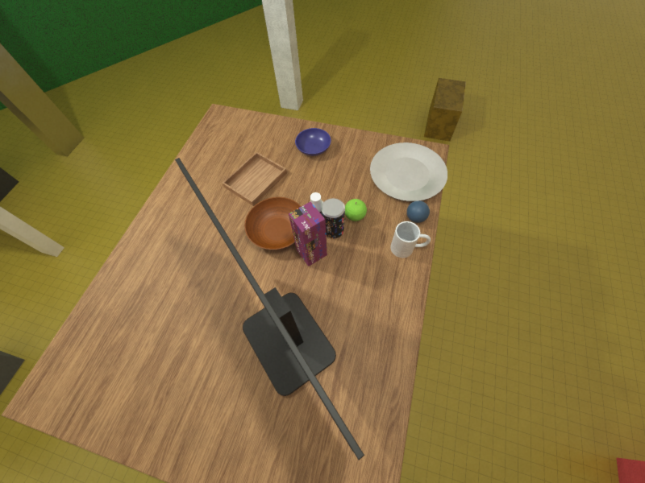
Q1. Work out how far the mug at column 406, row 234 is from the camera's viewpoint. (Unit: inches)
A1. 37 inches

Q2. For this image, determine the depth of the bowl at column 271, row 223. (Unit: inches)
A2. 40 inches

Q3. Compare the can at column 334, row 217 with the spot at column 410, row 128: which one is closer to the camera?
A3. The can at column 334, row 217

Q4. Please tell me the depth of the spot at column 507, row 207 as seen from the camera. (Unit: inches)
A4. 81 inches

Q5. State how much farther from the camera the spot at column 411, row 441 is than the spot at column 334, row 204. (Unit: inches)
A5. 23 inches

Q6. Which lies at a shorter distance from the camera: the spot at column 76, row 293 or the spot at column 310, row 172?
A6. The spot at column 310, row 172

